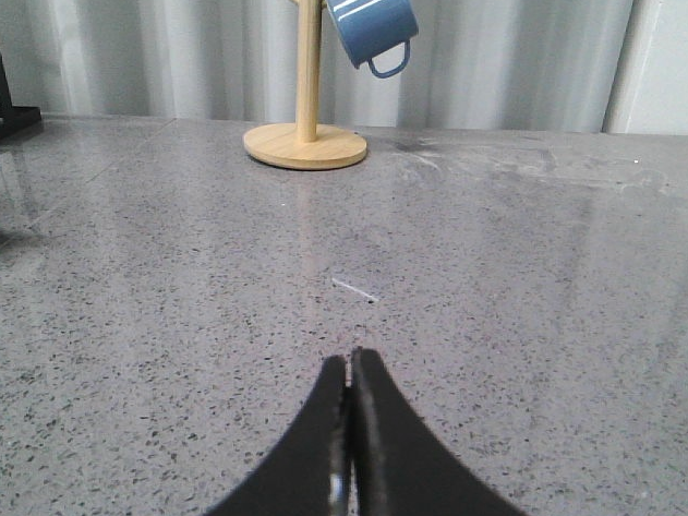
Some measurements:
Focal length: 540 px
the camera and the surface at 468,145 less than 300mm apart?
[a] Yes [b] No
b
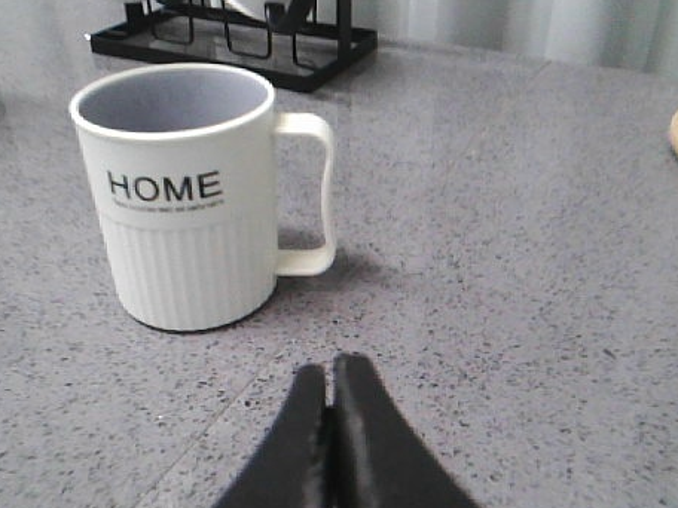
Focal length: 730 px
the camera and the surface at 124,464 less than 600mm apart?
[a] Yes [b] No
a
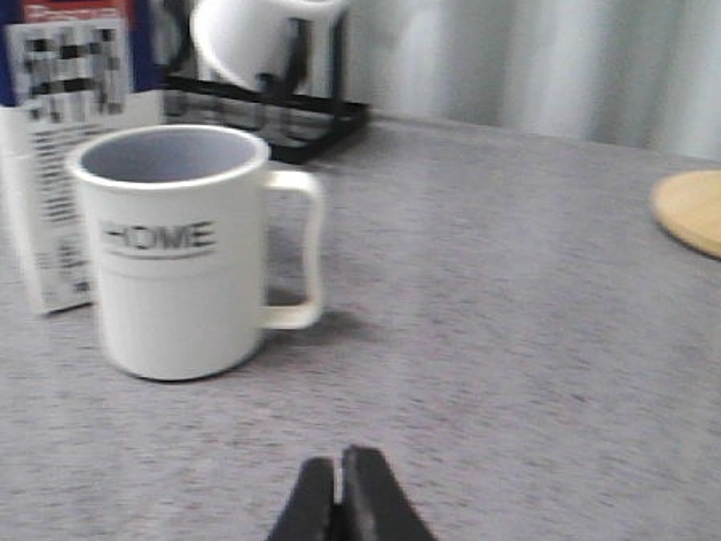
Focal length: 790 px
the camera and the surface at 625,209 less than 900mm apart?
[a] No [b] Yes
b
